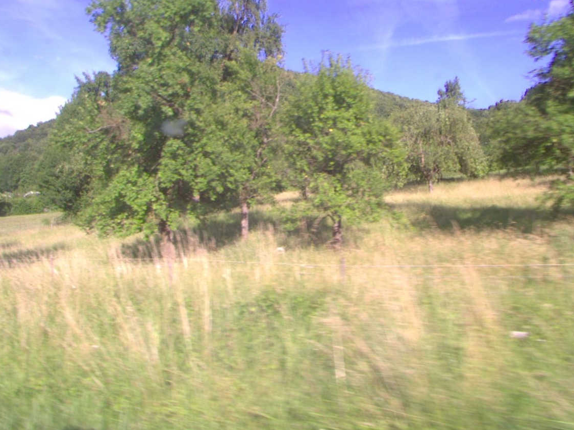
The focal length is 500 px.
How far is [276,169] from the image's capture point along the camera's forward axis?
20231mm

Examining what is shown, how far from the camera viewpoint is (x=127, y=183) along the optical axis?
1506 centimetres

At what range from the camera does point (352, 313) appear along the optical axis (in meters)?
6.65

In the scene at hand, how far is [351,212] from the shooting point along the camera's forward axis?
587 inches

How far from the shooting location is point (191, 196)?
15671 mm

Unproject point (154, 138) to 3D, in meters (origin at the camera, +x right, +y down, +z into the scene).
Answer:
(-3.80, -2.09, 14.47)

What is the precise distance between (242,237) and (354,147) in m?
7.23

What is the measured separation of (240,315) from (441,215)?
15479mm

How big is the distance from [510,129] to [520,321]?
741 centimetres

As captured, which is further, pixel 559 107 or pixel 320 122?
pixel 320 122

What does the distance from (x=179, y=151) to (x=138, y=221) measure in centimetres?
259

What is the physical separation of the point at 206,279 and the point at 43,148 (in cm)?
4850

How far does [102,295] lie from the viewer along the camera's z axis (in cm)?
882

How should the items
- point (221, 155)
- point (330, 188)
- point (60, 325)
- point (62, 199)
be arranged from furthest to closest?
point (62, 199)
point (330, 188)
point (221, 155)
point (60, 325)

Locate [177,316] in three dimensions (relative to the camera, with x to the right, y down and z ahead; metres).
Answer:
(-1.68, 1.51, 7.69)

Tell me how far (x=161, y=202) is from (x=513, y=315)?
37.2 ft

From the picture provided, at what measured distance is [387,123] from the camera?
15.4 m

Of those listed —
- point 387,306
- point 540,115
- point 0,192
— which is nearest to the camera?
point 387,306

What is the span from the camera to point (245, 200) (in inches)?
790

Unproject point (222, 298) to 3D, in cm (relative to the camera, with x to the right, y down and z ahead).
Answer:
(-104, 129, 800)

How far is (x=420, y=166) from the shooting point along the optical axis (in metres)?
36.7

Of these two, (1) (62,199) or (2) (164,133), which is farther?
(1) (62,199)

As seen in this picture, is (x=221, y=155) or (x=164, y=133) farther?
(x=164, y=133)
